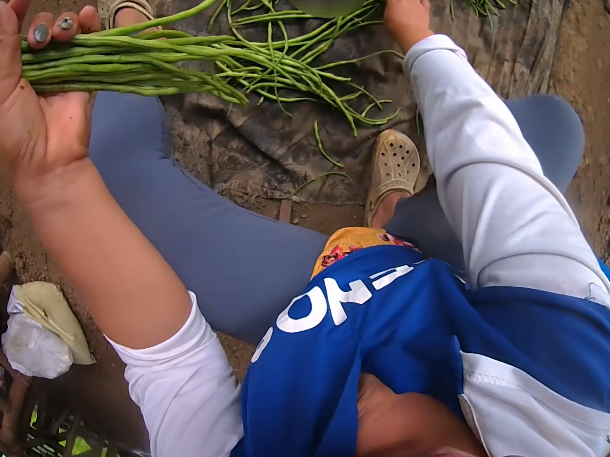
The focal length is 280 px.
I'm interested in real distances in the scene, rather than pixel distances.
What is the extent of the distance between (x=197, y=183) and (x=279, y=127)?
30.8 centimetres

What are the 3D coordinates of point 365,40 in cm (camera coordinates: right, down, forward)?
(11.5, -37.5, 46.1)

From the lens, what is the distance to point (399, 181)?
54.7 cm

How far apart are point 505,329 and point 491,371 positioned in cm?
2.8

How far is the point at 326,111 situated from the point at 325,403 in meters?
0.53

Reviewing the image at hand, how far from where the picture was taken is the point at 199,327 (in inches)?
10.38

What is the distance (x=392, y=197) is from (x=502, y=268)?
41.2 cm

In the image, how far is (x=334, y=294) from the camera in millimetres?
268

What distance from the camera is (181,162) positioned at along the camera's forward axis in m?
0.57

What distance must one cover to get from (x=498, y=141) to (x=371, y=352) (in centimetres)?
20.5

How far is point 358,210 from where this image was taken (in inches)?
26.55

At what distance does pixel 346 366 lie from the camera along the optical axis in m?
0.19

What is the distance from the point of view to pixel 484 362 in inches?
4.85

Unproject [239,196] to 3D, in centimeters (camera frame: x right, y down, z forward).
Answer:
(-14.8, -6.9, 61.8)

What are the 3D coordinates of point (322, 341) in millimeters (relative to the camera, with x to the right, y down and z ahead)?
(13, 91, 214)

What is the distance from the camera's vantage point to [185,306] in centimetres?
24.8

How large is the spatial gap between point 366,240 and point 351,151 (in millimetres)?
275

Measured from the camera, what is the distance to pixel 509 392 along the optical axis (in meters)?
0.11
